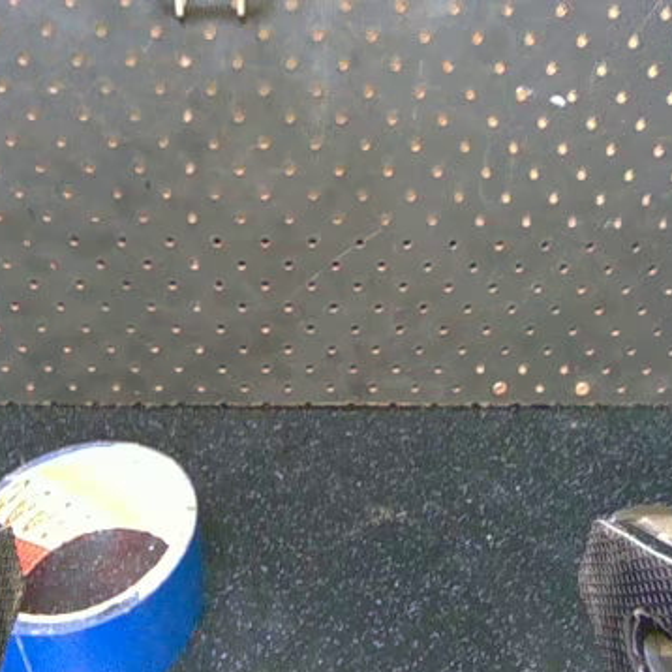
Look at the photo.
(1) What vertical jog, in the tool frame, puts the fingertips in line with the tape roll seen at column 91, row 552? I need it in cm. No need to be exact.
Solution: down: 14
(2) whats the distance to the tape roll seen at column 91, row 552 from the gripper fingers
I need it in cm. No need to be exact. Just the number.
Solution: 21
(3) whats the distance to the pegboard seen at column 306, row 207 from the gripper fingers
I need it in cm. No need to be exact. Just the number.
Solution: 25
